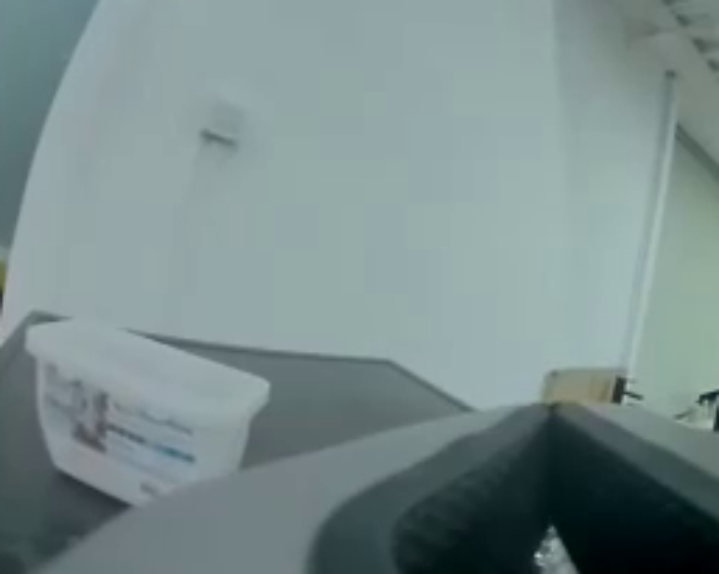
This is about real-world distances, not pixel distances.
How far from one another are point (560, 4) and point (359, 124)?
1012 mm

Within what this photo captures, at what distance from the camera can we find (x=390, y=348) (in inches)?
51.26

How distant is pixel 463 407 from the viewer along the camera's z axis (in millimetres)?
642

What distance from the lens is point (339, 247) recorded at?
118.2 cm

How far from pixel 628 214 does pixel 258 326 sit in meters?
1.647

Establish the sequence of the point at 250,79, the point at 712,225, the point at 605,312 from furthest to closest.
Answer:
1. the point at 712,225
2. the point at 605,312
3. the point at 250,79

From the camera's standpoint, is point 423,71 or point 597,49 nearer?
point 423,71

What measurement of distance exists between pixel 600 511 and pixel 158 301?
1097mm

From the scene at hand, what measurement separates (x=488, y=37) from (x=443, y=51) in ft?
0.653

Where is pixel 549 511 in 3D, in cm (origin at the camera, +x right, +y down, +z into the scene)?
(4.4, 6.0, 9.9)

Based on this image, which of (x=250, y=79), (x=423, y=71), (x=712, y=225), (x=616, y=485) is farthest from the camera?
(x=712, y=225)

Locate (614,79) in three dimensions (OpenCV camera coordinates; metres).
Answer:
(1.089, -0.933, 1.498)

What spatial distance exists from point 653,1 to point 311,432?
227.1 centimetres

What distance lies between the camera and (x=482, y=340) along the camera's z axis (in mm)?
1437

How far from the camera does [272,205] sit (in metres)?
1.094

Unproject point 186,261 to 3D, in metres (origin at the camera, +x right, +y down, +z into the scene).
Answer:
(-0.406, -0.049, 1.053)

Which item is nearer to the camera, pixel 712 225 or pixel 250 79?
pixel 250 79

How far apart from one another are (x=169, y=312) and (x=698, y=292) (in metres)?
3.213

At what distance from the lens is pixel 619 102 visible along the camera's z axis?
5.053ft

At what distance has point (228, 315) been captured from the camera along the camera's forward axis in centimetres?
111.5

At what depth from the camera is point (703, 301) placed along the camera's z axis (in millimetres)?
2543

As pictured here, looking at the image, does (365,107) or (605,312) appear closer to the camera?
(365,107)

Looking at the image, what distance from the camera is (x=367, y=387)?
26.82 inches
